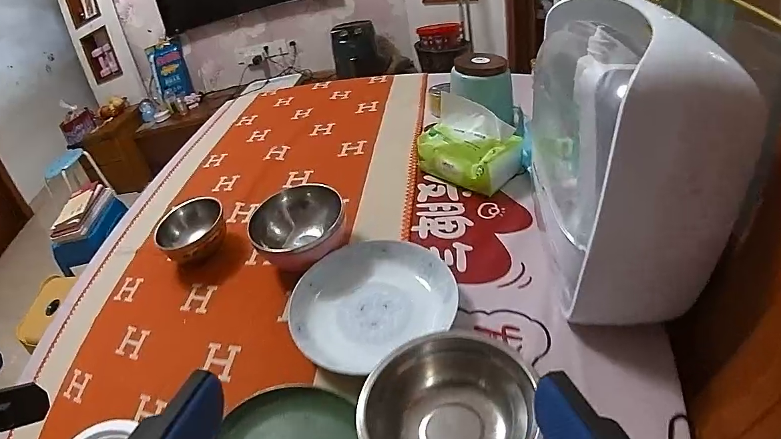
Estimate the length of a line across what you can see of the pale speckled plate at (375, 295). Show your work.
Actual size ≈ 17.9 cm
Edge pixels: (295, 344), (442, 261)
Size in the image = √((442 - 295)² + (344 - 261)²) = 169 px
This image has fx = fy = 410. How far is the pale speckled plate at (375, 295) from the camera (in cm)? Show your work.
Depth = focal length · actual size / size in the image = 410 · 17.9 / 169 = 43.4 cm
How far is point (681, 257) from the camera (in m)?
0.276
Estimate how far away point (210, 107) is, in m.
2.117
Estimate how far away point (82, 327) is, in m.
0.489
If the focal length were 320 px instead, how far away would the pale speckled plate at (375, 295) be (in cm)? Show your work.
Depth = focal length · actual size / size in the image = 320 · 17.9 / 169 = 33.9 cm
